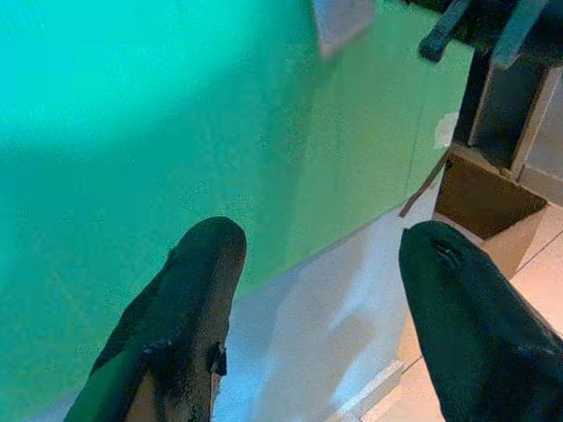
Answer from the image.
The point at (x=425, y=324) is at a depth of 8.2 cm.
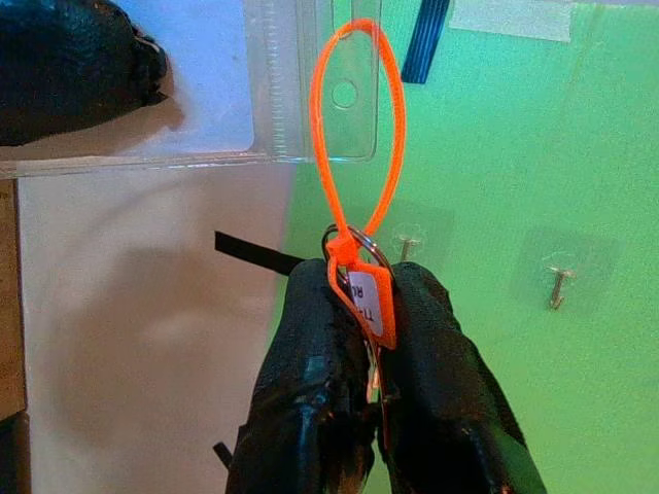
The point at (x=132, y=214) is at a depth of 35.2 cm.
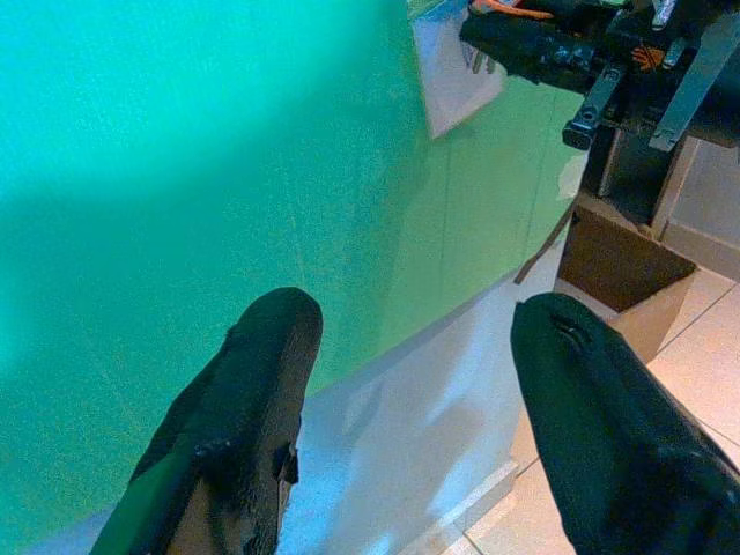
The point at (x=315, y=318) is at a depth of 9.8 cm.
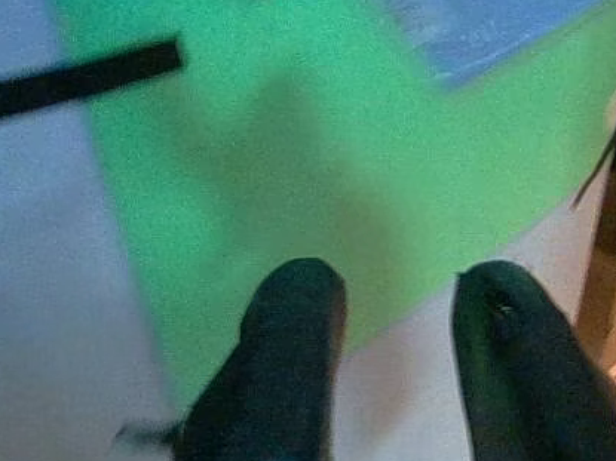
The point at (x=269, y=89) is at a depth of 30.1 cm.
